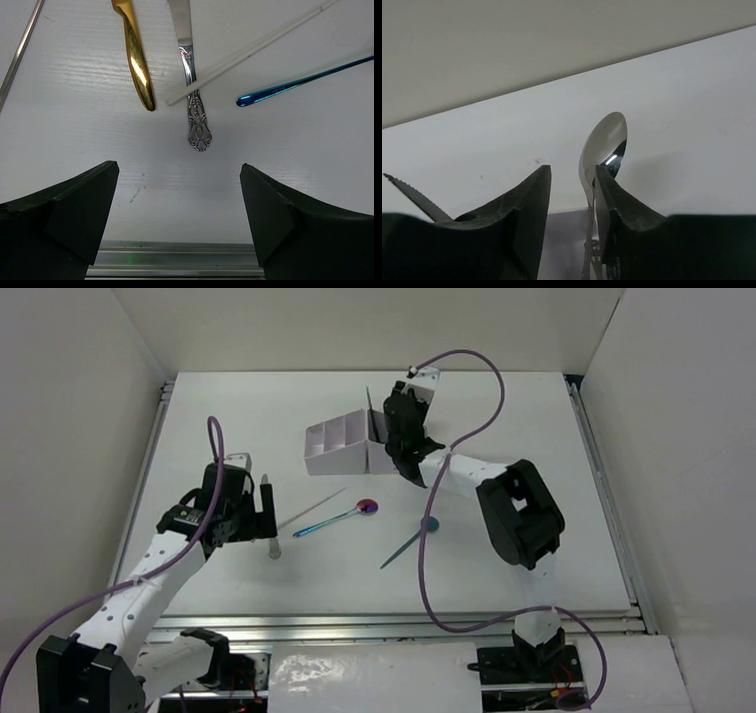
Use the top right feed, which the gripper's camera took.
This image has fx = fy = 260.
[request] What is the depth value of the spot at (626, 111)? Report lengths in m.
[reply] 0.367
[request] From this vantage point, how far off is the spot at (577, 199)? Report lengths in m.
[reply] 0.312
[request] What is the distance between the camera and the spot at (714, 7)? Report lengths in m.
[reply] 0.366
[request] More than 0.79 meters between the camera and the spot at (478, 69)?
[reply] No
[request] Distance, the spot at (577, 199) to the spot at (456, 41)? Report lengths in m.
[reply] 0.258
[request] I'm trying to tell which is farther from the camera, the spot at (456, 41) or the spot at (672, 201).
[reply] spot at (456, 41)
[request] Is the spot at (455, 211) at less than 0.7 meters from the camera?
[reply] Yes
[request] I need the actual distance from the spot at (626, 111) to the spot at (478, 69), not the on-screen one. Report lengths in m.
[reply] 0.228
